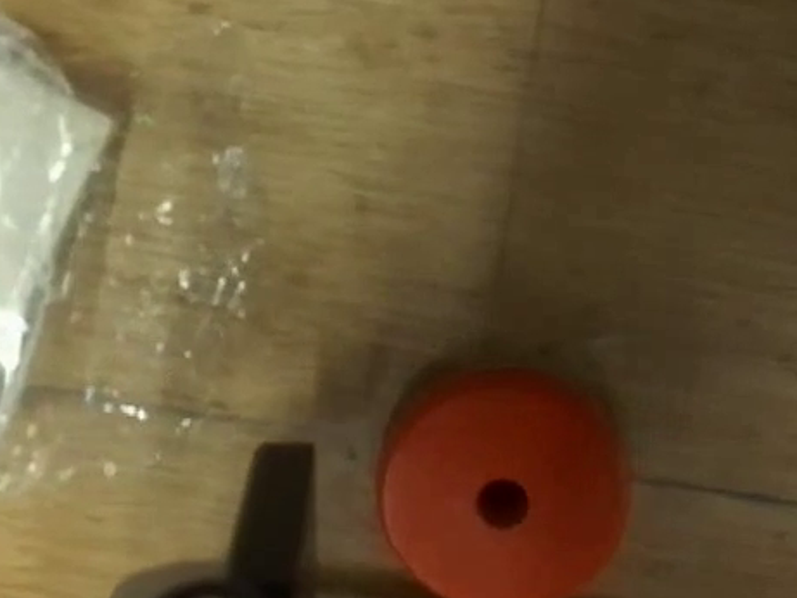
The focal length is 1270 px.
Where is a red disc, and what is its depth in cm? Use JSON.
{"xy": [500, 486], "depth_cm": 18.4}
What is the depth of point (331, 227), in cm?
18.5
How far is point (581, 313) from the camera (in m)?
0.19
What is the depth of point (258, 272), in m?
0.19
